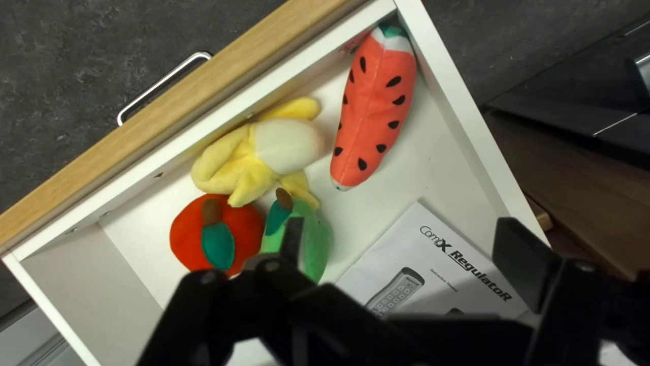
- If y increases upward from the bottom of the image, is the y of the instruction manual minus the y of the watermelon plush toy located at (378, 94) negative or positive?
(a) positive (b) negative
- b
- To drag the instruction manual away from the banana plush located at (260, 155), should I pull it rightward in the picture?
(a) no (b) yes
- b
- If the image were rotated 180 degrees, which side of the instruction manual would the green plush located at (317, 232) be on, left or right?
(a) left (b) right
- b
- Which of the instruction manual or the watermelon plush toy has the larger y coordinate if y increases upward in the image?
(a) the instruction manual (b) the watermelon plush toy
- b
- Suppose a calibration error shifted a marker from the banana plush located at (260, 155) to the watermelon plush toy. In which direction is the shift, right or left?
(a) right (b) left
- a
